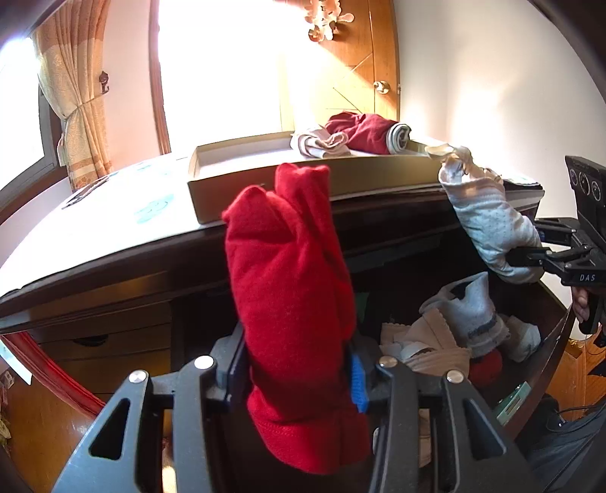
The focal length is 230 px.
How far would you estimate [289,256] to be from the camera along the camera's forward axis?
8.8cm

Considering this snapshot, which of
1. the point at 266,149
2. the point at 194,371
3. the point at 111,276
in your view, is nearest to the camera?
the point at 194,371

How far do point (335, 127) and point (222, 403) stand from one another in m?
0.436

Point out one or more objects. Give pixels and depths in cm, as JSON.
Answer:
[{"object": "cardboard tray", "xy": [265, 178], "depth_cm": 17.4}]

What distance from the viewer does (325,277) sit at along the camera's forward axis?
90mm

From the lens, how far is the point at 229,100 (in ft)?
3.629

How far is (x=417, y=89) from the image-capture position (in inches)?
29.69

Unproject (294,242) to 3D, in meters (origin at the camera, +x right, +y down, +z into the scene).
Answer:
(-0.001, -0.007, 0.091)

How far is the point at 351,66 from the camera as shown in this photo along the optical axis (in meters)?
0.817

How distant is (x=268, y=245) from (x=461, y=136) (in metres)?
1.153

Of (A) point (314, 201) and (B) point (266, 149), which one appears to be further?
(B) point (266, 149)

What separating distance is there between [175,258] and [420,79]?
3.934ft

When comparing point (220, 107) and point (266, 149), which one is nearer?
point (266, 149)

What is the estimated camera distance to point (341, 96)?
959 millimetres

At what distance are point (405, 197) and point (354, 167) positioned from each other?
7.1 centimetres

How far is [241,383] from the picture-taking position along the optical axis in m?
0.078

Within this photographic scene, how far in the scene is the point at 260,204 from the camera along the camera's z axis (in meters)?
0.093

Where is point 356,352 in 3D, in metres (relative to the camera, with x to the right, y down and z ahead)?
(0.024, 0.037, 0.085)
